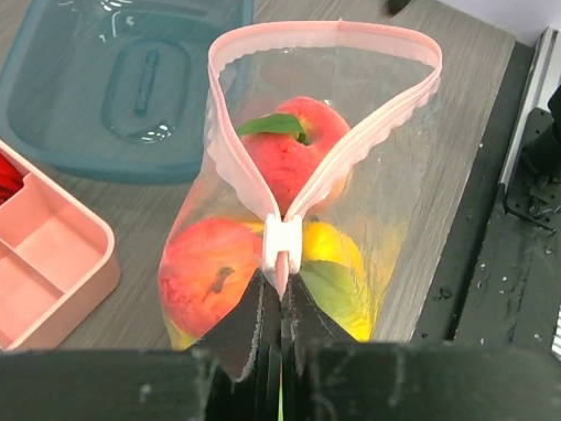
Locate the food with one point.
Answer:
(288, 152)

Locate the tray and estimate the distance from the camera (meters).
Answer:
[111, 69], 0.570 meters

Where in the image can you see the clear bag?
[365, 213]

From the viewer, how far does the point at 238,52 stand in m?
0.211

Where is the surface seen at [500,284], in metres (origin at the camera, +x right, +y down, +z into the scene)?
(0.255, 0.086, 0.491)

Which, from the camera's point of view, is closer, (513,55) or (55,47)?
(55,47)

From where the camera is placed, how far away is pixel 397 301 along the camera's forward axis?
0.468m

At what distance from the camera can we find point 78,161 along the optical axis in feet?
1.358

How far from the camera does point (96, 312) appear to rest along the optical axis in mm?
423

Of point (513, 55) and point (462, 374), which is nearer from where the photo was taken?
point (462, 374)

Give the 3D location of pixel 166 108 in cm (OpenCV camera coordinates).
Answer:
(-14.3, -12.8, 55.2)

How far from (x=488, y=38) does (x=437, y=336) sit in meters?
0.517

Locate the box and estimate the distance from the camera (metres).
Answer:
(45, 258), 0.440 metres

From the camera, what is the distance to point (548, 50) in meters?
0.712

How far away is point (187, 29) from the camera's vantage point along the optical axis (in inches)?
24.37

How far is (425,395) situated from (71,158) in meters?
0.441

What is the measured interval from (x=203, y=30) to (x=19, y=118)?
28.1cm

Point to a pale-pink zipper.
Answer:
(235,147)

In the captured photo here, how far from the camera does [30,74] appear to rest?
1.587 feet

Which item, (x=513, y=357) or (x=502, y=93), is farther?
(x=502, y=93)

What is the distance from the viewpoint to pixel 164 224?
476 millimetres

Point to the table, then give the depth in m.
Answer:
(460, 92), 0.638 m

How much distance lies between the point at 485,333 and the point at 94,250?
426 mm
